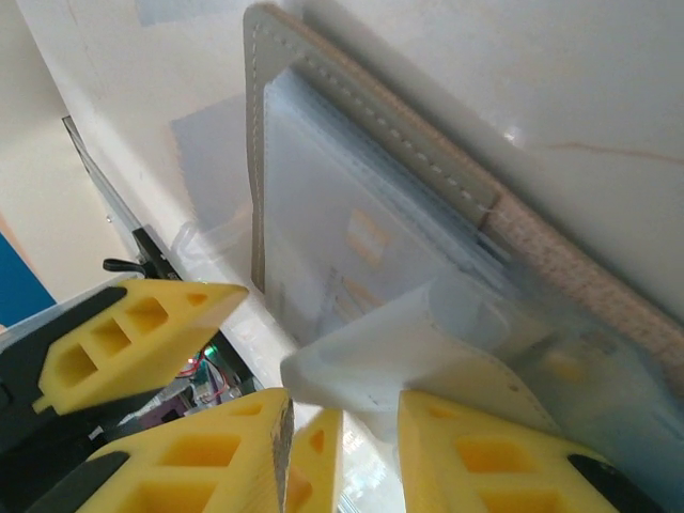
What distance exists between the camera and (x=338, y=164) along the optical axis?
7.3cm

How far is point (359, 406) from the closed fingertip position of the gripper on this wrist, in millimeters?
21

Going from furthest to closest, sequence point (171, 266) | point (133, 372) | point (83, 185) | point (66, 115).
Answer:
point (83, 185)
point (66, 115)
point (171, 266)
point (133, 372)

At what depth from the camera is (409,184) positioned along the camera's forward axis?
0.068m

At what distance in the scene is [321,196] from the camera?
0.271 ft

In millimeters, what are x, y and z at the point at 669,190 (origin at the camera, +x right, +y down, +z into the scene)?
(35, -7, 44)

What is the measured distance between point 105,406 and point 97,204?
1.777 ft

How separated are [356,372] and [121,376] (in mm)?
76

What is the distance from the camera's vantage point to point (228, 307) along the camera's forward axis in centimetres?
14.9

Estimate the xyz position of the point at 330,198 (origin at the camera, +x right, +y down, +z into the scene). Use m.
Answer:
(-0.002, -0.011, 0.080)

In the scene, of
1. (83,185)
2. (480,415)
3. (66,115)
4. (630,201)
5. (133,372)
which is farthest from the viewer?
(83,185)

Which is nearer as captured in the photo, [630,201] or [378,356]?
[630,201]

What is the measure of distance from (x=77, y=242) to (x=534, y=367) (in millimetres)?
682

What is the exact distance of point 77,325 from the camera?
12.7cm

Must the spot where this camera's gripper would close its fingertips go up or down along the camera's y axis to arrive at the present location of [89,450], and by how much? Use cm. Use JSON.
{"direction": "down", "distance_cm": 3.5}

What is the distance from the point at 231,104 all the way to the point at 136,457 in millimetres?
93

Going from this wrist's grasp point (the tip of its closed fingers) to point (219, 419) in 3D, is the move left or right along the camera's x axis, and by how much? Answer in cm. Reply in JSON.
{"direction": "left", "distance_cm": 2.3}

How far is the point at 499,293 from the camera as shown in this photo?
6.2 centimetres

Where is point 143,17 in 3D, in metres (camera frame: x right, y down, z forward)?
(-0.067, -0.081, 0.141)

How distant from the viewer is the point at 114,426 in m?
0.162

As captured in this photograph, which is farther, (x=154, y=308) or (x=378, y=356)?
(x=154, y=308)

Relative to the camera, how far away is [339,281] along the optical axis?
9.7 cm

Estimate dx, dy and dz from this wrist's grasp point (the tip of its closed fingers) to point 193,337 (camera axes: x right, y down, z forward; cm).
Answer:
(-5.2, -0.5, 5.3)

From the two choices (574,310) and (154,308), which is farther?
(154,308)

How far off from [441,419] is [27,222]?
2.100ft

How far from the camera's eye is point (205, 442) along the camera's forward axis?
0.072 meters
